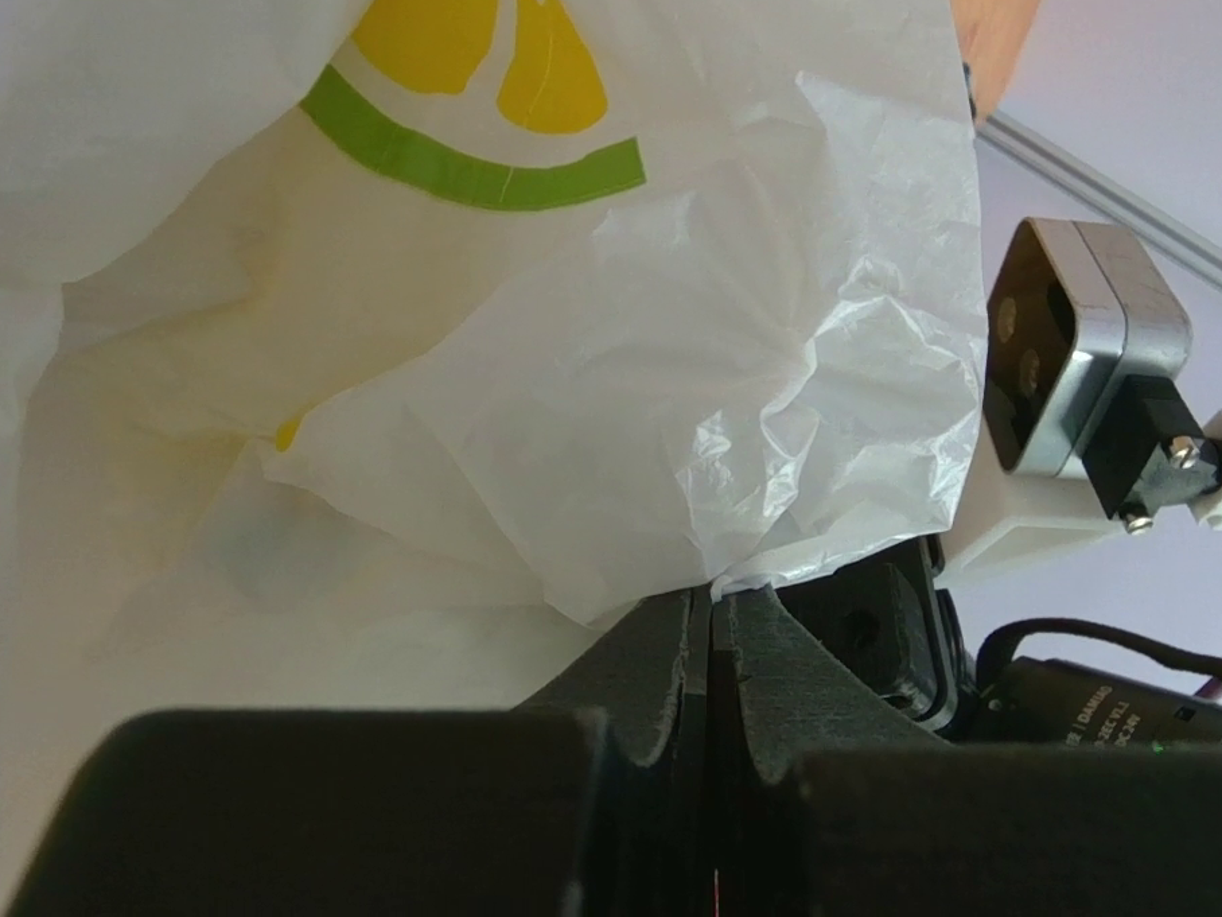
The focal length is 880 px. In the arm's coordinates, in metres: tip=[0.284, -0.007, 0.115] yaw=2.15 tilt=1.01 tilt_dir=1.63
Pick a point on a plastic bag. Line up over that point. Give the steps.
Plastic bag: pixel (509, 373)
Where the gripper would land: (213, 184)
Error right in the image ~ 0.000 m
Error up in the image ~ 0.031 m (measured in the arm's xy plane; from this camera angle, the point appears below the landing spot)
Image right, in the arm's axes = (cos(yaw), sin(yaw)) = (cos(2.15), sin(2.15)) = (-0.547, 0.837)
Image up, in the arm's axes = (-sin(yaw), cos(yaw)) = (-0.837, -0.547)
Move = error right * image right + error up * image up = 0.000 * (-0.547, 0.837) + 0.031 * (-0.837, -0.547) = (-0.026, -0.017) m
Goal = tip + move = (0.284, -0.007) + (-0.026, -0.017) = (0.258, -0.024) m
Length of the move = sqrt((-0.026)**2 + (-0.017)**2) = 0.031 m
Lined up already (within 0.02 m)? 0.031 >= 0.02, so no
